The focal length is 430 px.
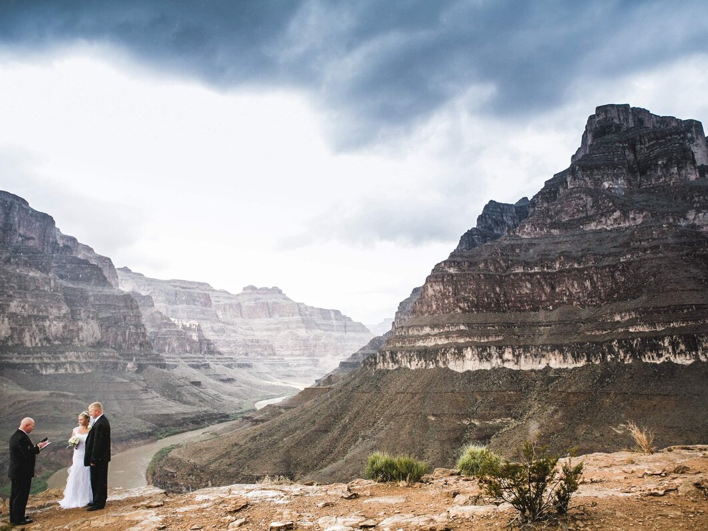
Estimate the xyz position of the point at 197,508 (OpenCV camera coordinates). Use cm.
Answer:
(-414, 642, 1131)

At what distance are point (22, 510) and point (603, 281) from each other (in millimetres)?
65231

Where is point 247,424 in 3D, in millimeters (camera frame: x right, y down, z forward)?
(-19831, 29778, 79951)

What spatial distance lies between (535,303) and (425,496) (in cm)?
5931

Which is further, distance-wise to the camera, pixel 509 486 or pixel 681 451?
pixel 681 451

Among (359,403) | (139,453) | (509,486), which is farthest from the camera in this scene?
(139,453)

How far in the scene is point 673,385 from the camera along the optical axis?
4142 cm

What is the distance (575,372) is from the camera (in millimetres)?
49521

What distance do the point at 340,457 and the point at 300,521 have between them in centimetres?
4014

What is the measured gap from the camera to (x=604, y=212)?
70.8m

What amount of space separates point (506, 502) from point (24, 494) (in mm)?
11480

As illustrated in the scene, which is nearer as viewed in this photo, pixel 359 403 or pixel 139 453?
pixel 359 403

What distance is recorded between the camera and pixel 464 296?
68.7 metres

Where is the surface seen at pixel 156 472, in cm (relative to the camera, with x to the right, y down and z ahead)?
(-2678, 2805, 5800)

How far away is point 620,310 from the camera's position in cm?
5294

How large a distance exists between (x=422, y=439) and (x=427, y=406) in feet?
20.8

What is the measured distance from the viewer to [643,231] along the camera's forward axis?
60.8 m

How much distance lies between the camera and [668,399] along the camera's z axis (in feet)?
130

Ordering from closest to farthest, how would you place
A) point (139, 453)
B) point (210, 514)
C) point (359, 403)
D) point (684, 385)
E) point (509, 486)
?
point (509, 486) < point (210, 514) < point (684, 385) < point (359, 403) < point (139, 453)

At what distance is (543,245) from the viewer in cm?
7245

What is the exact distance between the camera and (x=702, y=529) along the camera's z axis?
265 inches

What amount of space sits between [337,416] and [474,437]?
2057cm
